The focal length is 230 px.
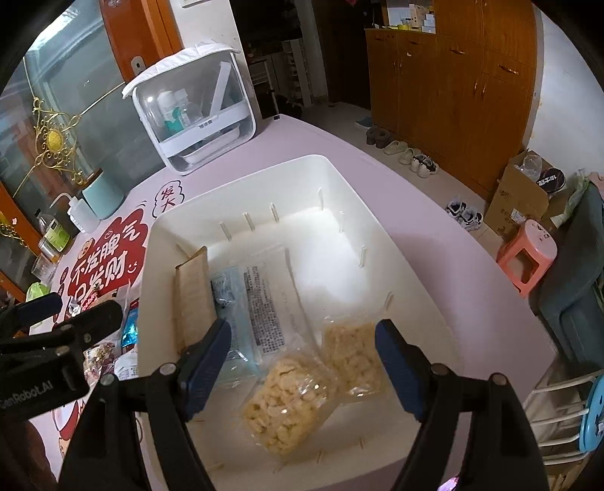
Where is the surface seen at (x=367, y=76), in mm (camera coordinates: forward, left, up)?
(1972, -757, 2124)

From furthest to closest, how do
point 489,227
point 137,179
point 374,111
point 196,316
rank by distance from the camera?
1. point 374,111
2. point 489,227
3. point 137,179
4. point 196,316

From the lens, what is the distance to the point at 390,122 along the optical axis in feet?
5.495

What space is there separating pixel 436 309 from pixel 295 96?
3244mm

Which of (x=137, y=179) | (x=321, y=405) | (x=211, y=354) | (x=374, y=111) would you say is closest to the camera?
(x=211, y=354)

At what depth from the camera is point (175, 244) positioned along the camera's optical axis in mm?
298

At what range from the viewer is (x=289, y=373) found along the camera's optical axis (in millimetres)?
175

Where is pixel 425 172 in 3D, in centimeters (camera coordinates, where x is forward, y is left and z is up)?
(142.3, -89.3, 64.2)

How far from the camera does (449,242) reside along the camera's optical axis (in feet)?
0.886

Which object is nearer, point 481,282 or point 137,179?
point 481,282

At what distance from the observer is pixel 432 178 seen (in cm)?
143.3

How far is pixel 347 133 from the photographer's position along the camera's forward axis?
1.992 metres

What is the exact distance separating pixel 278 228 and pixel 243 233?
5.3cm

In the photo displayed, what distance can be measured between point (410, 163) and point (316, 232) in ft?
5.348

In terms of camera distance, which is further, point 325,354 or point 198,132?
point 198,132

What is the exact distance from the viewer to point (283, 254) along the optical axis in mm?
300

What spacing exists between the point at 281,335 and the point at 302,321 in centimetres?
3.7

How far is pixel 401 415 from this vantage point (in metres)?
0.165

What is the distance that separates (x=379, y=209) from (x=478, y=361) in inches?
9.79

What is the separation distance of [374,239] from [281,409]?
0.574 feet

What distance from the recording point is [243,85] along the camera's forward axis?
1.404 feet

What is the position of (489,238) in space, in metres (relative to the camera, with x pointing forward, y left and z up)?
(1.072, -1.144, 0.136)

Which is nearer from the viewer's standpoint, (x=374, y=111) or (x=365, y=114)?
(x=374, y=111)
